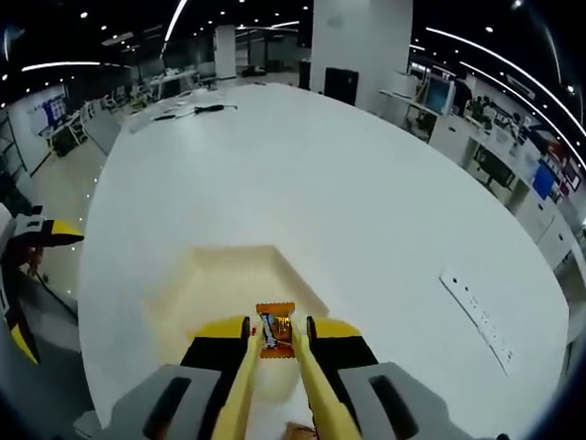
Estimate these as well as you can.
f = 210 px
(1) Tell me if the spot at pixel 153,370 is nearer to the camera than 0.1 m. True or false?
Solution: False.
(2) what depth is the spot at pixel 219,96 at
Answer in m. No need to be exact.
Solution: 1.04 m.
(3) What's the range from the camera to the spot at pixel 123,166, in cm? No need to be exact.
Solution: 48 cm.
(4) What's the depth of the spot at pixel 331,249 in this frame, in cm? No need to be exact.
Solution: 32 cm.
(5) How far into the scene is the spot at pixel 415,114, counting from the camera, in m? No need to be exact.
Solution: 2.91 m.
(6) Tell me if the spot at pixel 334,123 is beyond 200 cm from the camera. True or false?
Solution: False.
